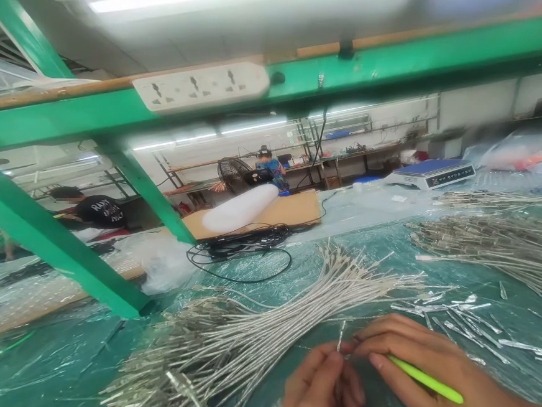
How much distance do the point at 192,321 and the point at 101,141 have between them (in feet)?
2.20

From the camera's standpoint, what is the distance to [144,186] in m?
0.70

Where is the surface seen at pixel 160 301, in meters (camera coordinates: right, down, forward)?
(-0.266, 0.323, 0.515)

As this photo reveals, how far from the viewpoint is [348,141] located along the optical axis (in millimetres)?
3245

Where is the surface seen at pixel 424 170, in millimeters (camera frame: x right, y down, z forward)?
(713, -204, 804)

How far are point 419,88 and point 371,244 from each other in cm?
76.8

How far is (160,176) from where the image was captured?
3.68 meters

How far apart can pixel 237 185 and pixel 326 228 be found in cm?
86.6

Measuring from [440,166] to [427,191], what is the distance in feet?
0.75

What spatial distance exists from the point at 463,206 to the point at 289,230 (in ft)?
1.98

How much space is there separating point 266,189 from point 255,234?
448mm

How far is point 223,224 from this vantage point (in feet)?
2.67

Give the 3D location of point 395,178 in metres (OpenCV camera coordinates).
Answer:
(0.661, -0.172, 0.939)

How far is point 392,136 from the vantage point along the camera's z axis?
3.21 m

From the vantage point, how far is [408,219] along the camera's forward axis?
1.903ft

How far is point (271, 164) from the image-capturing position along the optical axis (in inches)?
101.65

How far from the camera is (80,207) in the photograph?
3.06 meters

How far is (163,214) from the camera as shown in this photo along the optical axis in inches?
28.93
